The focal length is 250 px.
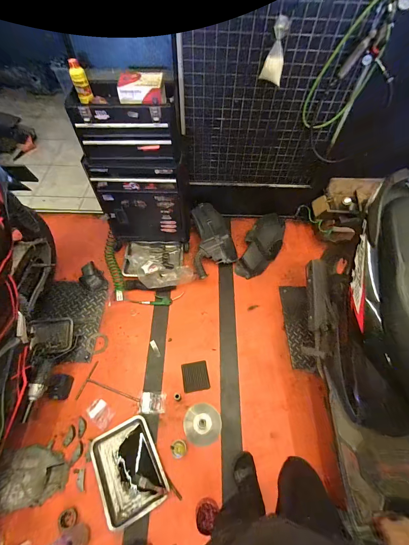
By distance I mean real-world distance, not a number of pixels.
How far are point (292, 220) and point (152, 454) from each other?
1644 millimetres

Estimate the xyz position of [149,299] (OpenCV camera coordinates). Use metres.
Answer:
(-0.341, 0.167, 1.580)

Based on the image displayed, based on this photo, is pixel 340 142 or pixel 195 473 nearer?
pixel 195 473

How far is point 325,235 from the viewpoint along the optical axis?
1.65 m

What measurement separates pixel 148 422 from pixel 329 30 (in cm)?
197.1

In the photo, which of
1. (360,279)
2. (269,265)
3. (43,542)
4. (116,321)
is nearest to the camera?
(360,279)

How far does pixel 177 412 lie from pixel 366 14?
1.98 m

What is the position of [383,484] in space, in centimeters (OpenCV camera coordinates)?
(60.3, 71.7, 85.9)

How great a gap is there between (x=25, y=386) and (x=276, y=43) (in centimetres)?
181.7

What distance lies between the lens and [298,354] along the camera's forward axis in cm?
138.7

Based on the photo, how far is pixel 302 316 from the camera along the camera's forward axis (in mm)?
1508

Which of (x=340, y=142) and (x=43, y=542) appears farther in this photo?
(x=340, y=142)

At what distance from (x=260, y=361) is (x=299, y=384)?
0.23 meters

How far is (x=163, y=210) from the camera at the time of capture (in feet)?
4.97

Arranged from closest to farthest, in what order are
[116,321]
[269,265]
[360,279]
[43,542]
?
1. [360,279]
2. [43,542]
3. [116,321]
4. [269,265]

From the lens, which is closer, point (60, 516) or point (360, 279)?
point (360, 279)

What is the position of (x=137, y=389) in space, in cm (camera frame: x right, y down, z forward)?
(-34.9, 61.2, 132.7)

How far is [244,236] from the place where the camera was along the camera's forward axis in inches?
72.06

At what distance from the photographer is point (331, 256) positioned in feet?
4.66

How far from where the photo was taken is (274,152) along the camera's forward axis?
1566mm

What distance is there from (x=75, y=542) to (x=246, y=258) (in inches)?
62.04

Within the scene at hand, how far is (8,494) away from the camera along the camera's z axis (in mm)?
1052

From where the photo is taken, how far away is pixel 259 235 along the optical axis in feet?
5.90
